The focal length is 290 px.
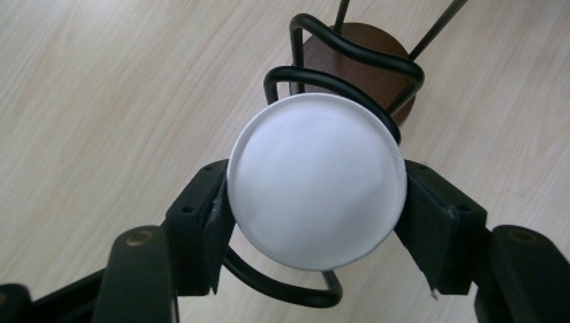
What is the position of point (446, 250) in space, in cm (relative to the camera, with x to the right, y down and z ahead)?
(3.9, 2.1, 7.0)

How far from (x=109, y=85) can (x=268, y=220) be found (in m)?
0.25

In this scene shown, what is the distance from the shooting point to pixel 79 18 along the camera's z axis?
27.1 cm

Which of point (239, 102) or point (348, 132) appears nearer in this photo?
point (348, 132)

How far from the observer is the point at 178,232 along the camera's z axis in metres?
0.07

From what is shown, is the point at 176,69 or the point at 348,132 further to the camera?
the point at 176,69

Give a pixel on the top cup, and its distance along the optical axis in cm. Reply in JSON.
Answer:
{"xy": [316, 181], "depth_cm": 8.5}

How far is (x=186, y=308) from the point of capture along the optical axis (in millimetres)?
234

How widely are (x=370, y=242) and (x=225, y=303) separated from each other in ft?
0.63

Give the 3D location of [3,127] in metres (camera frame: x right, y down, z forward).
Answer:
(-0.251, -0.031, 0.258)

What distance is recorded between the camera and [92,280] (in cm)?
6.2

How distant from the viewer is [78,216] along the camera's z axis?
24.6 centimetres

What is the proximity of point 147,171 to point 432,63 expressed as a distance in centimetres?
26.7

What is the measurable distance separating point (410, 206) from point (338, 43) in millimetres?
76

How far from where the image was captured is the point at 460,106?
25.1cm

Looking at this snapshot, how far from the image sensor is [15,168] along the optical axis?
0.831 ft

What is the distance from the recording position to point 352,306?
23.2 centimetres

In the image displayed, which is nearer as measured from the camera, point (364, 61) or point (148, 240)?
point (148, 240)
